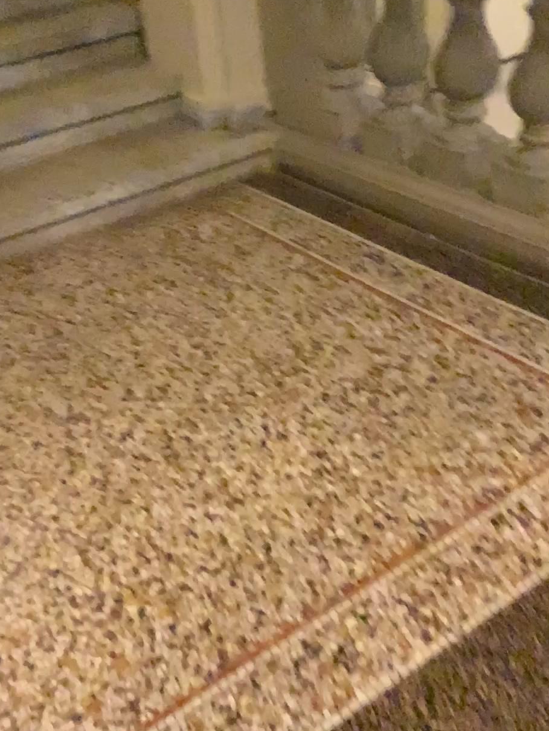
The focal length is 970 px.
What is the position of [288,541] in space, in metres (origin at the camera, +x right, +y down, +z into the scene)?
(0.03, 0.32, 1.78)

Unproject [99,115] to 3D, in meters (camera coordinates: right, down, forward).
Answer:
(-0.59, -0.84, 3.25)

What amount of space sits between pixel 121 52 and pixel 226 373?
180cm

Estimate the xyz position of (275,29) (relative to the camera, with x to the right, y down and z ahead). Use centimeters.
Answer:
(0, -107, 307)

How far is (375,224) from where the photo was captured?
292cm

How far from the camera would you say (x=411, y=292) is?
2.54 meters

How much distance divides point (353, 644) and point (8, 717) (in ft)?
1.81

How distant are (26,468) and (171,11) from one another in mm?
1924

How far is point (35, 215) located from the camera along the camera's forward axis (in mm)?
2877

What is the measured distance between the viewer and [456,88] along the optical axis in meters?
2.58

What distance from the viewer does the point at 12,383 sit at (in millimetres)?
2332

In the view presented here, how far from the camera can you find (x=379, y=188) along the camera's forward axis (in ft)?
9.64

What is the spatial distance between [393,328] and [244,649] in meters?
1.04

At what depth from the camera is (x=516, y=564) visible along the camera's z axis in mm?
1684

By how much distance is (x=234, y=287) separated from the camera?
2650mm

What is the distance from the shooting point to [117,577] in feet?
5.73

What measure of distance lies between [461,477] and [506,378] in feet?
1.19
